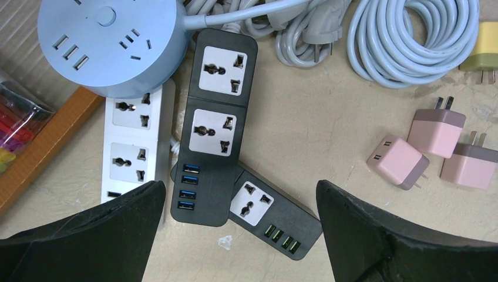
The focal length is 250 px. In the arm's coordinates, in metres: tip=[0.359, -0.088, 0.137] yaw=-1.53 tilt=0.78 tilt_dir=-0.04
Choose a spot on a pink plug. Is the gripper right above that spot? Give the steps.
Pink plug: at (396, 161)
Going straight down, the gripper lands at: (237, 169)
Error right in the picture ≈ 0.163 m
Error up in the picture ≈ 0.001 m
Picture right, in the arm's axes = (cos(yaw), sin(yaw)) = (cos(-1.53), sin(-1.53)) = (0.041, -0.999)
Picture up, in the arm's axes = (-sin(yaw), cos(yaw)) = (0.999, 0.041)
Move = error right · picture right + error up · picture up = 0.163 · (0.041, -0.999) + 0.001 · (0.999, 0.041) = (0.008, -0.163) m
New position = tip + move = (0.359, -0.088) + (0.008, -0.163) = (0.367, -0.251) m
Distance to move = √(0.008² + (-0.163)²) = 0.163 m
Lined up (within 0.02 m)? 0.163 ≥ 0.02, so no
